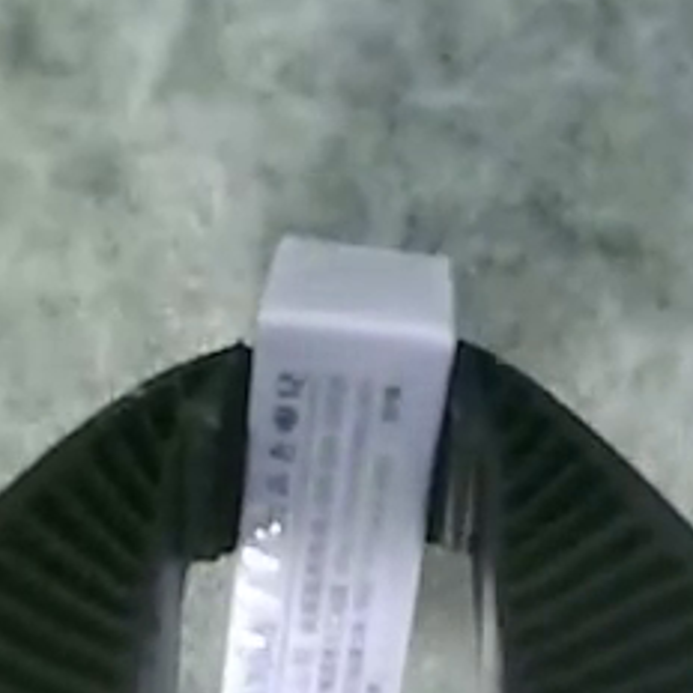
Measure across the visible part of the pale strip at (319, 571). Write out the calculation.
Actual size ≈ 1.6 cm
Endpoints: (237, 561), (415, 583)
Size in pixels = √((415 - 237)² + (583 - 561)²) = 179 px
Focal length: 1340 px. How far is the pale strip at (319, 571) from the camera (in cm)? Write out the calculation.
Depth = focal length × actual size / size in pixels = 1340 × 1.6 / 179 = 12.0 cm
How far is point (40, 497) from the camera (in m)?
0.10
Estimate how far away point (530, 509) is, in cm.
10.6
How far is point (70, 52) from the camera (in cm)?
12.6
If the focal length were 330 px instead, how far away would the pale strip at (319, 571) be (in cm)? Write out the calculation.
Depth = focal length × actual size / size in pixels = 330 × 1.6 / 179 = 2.9 cm
